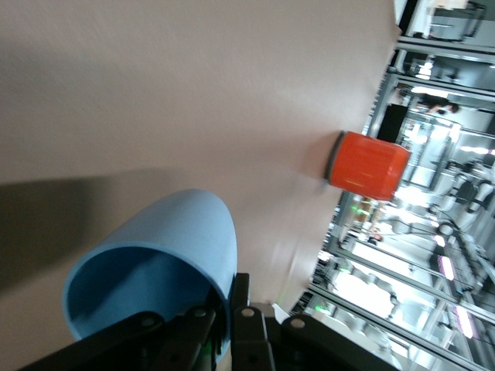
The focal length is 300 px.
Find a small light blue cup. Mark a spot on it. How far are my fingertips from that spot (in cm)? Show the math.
Where the fingertips would meet: at (231, 302), depth ≈ 16.4 cm
Small light blue cup: at (160, 263), depth ≈ 20.2 cm
Ahead = object depth − fingertip depth = 20.2 − 16.4 = 3.8 cm
Right of the fingertips ≈ -5.0 cm
Down from the fingertips ≈ -1.2 cm
Total distance = √(ahead² + right² + down²) = √(3.8² + (-5.0)² + (-1.2)²) = 6.4 cm
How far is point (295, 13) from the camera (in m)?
0.406
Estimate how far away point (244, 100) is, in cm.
37.1
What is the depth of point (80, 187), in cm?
21.3
